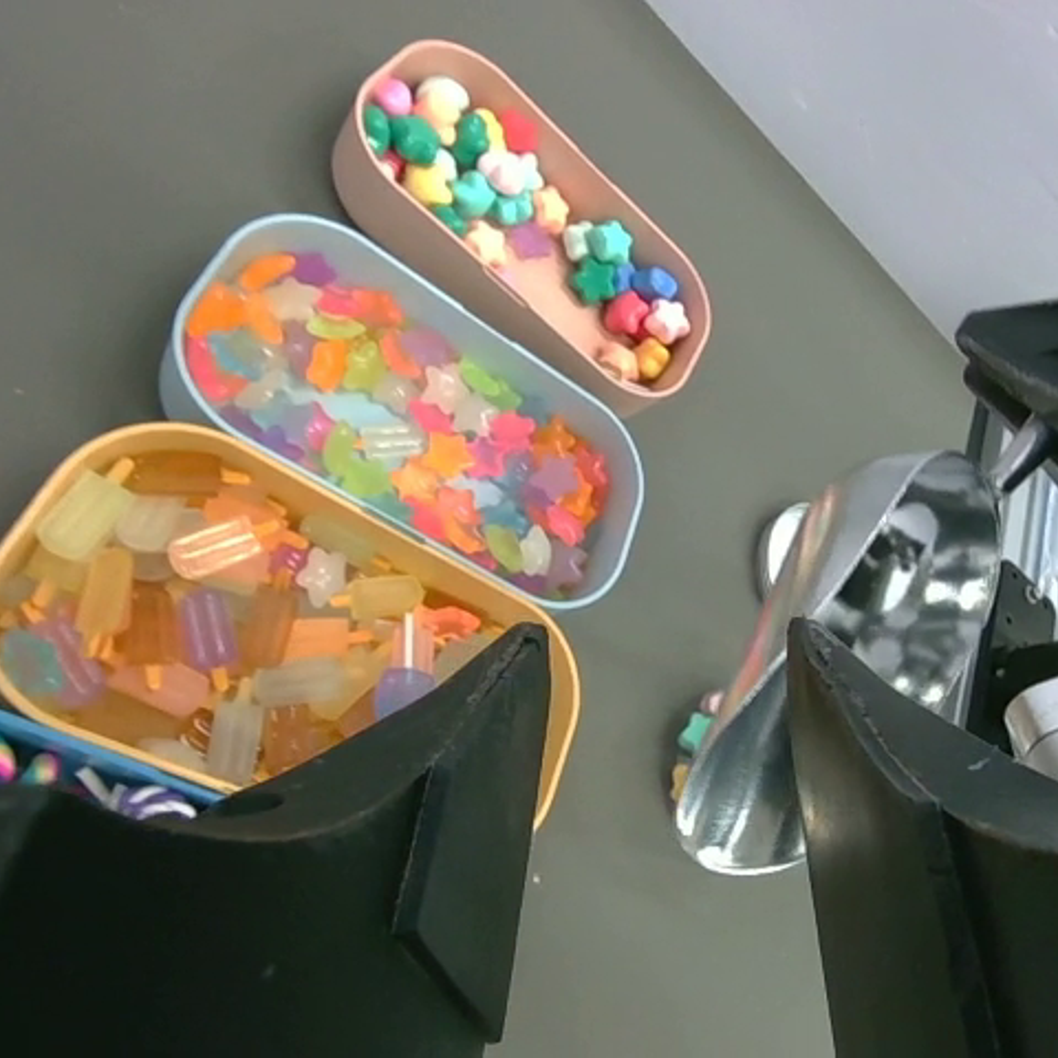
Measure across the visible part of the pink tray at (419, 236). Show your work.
Actual size ≈ 19.1 cm
Edges: (364, 82), (673, 391)
Size in pixels = √((673 - 364)² + (391 - 82)²) = 437 px
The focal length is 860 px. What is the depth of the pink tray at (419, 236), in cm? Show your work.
Distance = focal length × actual size / size in pixels = 860 × 19.1 / 437 = 37.6 cm
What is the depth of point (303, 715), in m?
0.30
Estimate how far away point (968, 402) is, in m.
0.68
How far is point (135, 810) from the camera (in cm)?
25.0
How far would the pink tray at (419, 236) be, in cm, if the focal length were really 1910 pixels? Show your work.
Distance = focal length × actual size / size in pixels = 1910 × 19.1 / 437 = 83.5 cm
